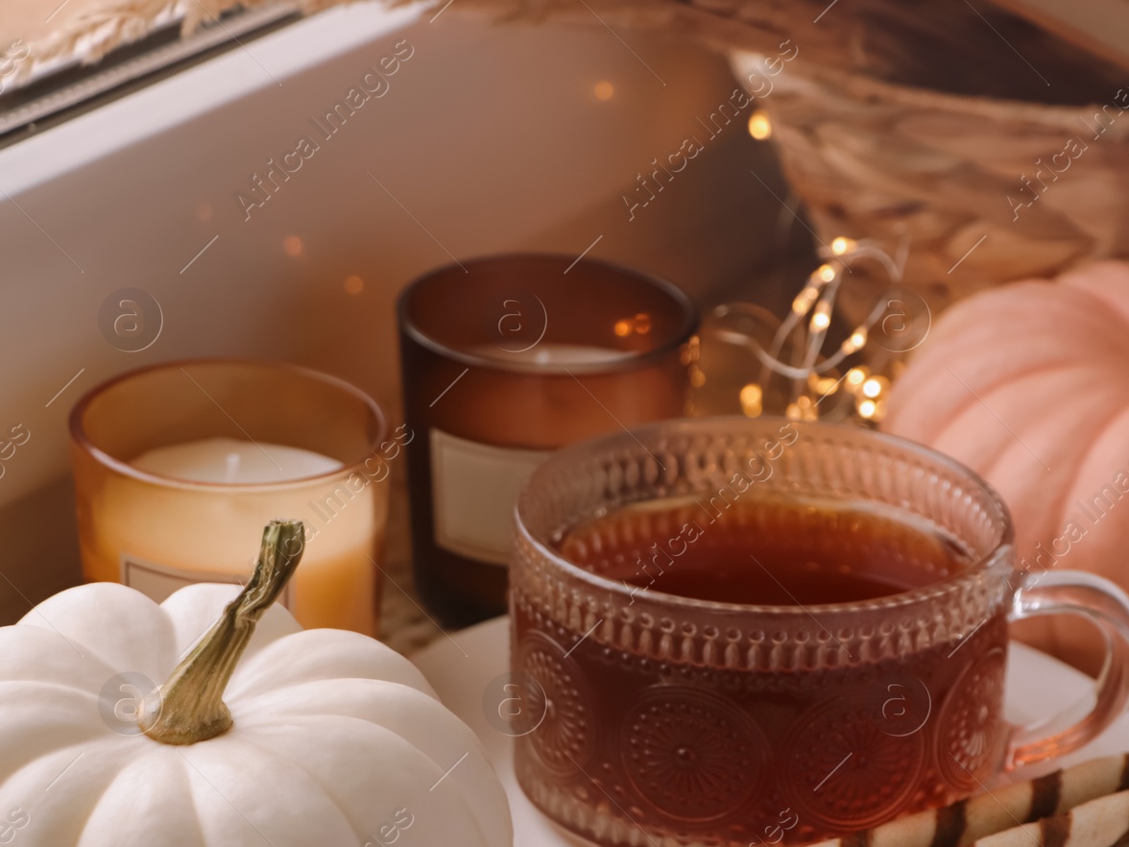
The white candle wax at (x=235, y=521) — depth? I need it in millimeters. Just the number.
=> 511
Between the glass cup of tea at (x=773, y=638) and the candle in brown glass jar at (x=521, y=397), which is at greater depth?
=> candle in brown glass jar
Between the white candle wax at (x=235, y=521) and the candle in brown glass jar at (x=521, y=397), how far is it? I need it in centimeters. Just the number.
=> 8.8
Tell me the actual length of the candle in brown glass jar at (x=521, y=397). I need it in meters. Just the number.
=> 0.089
